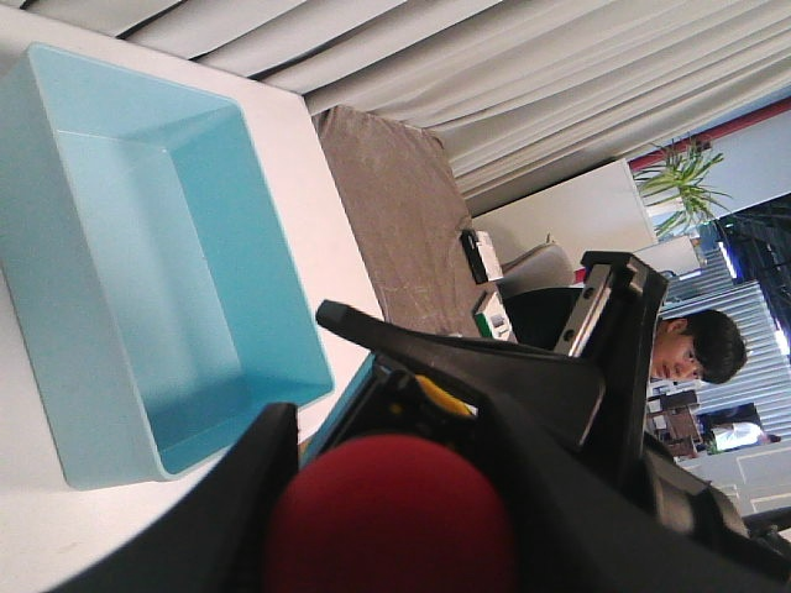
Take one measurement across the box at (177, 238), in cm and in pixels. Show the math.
Physical span ≈ 24.9 cm
Opposite edges: (10, 289), (274, 210)
Span in the image = √((274 − 10)² + (289 − 210)²) = 276 px
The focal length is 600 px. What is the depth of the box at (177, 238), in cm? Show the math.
Depth = focal length × physical span / span in the image = 600 × 24.9 / 276 = 54.1 cm
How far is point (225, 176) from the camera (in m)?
0.64
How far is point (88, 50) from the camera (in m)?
0.60
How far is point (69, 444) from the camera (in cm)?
43.3
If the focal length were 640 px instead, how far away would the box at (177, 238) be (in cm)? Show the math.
Depth = focal length × physical span / span in the image = 640 × 24.9 / 276 = 57.7 cm
